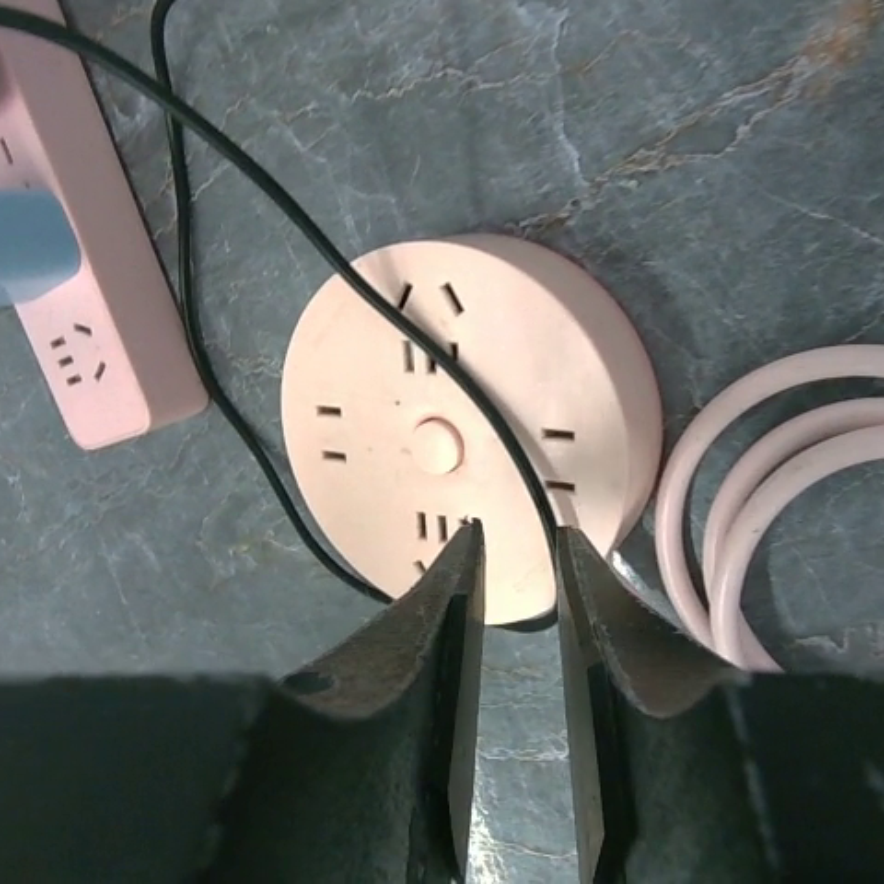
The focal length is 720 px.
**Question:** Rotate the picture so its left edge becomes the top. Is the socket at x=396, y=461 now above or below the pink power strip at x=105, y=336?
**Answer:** Below

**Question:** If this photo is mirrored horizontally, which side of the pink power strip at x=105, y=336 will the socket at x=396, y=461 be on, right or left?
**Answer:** Left

